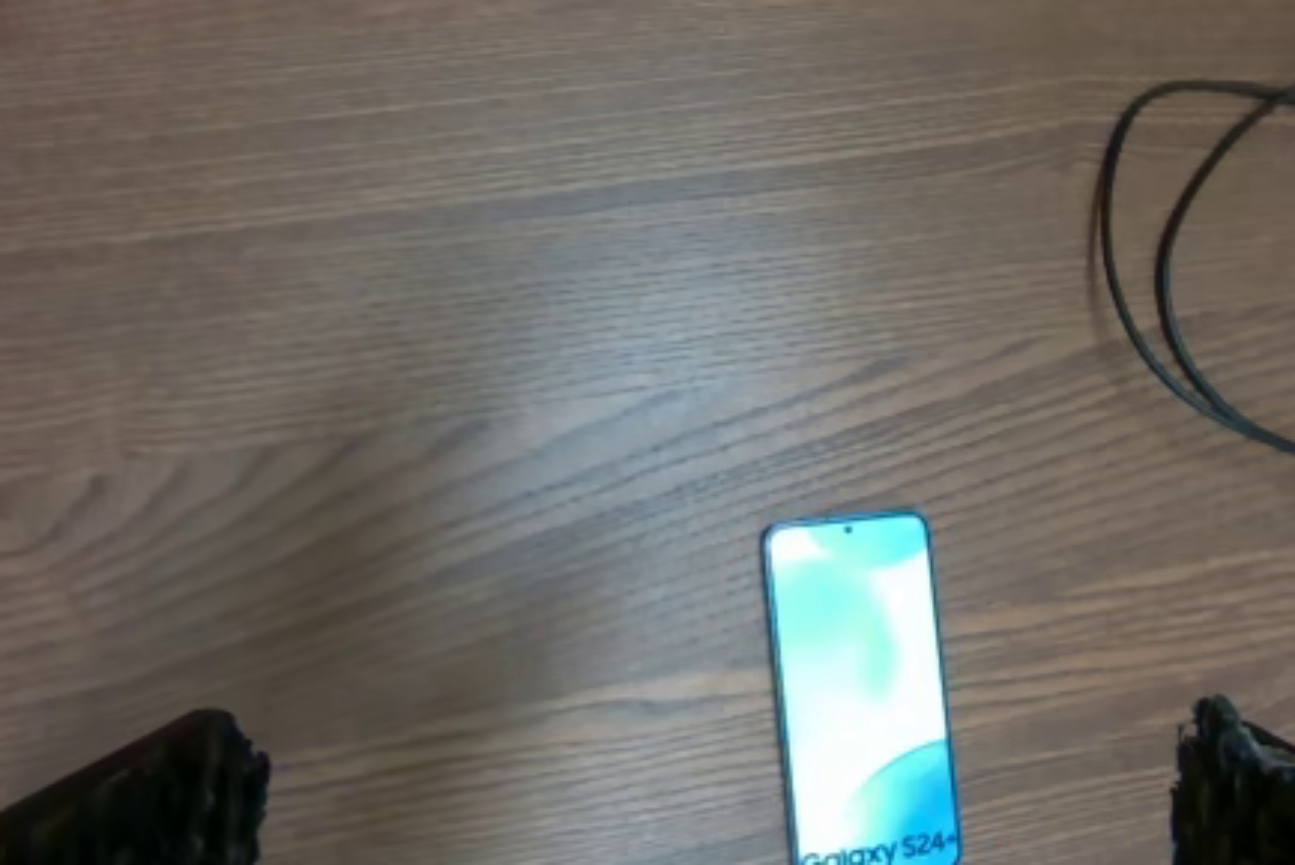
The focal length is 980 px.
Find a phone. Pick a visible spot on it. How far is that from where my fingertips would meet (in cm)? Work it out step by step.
Where the fingertips would meet: pixel (717, 762), depth: about 9.5 cm
Phone: pixel (847, 564), depth: about 42.4 cm
Forward = object depth - fingertip depth = 42.4 - 9.5 = 32.9 cm
Right of the fingertips: about 5.3 cm
Down from the fingertips: about 3.0 cm
Straight-line distance = sqrt(forward^2 + right^2 + down^2) = sqrt(32.9^2 + 5.3^2 + 3.0^2) = 33.5 cm
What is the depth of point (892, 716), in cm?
42.3
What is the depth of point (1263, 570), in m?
0.48
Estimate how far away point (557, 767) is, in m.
0.40
